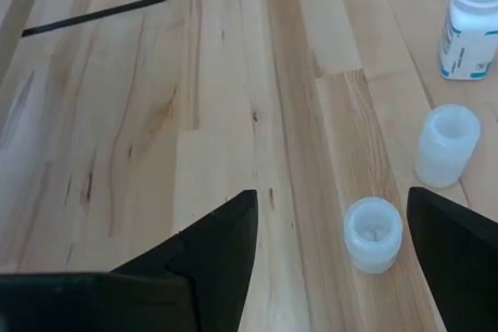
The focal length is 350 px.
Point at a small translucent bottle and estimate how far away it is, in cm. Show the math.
Position in the image: (449, 138)
Opposite edges: (419, 136), (470, 154)
Size in pixels = sqrt((470 - 419)^2 + (154 - 136)^2) = 54 px
Actual size: about 3.1 cm
Distance from the camera = focal length * actual size / size in pixels = 350 * 3.1 / 54 = 20.1 cm
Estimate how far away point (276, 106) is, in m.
0.312
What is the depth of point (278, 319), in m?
0.228
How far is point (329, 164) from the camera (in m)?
0.276
